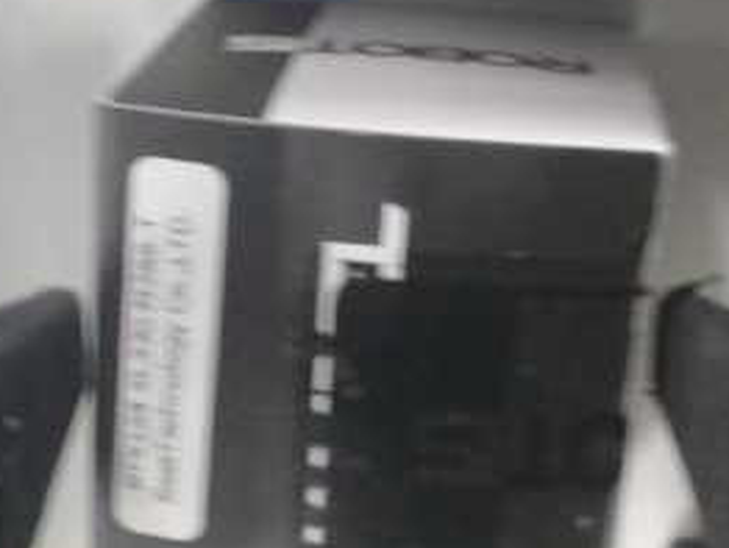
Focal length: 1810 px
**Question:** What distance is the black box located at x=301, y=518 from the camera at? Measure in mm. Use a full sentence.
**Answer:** The depth of the black box located at x=301, y=518 is 158 millimeters.

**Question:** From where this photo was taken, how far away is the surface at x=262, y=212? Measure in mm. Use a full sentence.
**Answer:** The surface at x=262, y=212 lies at roughly 151 millimeters from the camera.

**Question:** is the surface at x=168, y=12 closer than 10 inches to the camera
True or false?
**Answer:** True.

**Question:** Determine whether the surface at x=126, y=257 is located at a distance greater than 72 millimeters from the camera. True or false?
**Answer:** True.

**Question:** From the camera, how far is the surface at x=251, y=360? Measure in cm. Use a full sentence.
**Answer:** Measured from the camera, the surface at x=251, y=360 is 15.5 centimeters away.

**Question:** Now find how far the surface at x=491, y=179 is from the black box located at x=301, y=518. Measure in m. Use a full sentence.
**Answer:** A straight line from the black box located at x=301, y=518 to the surface at x=491, y=179 would be 0.035 meters long.

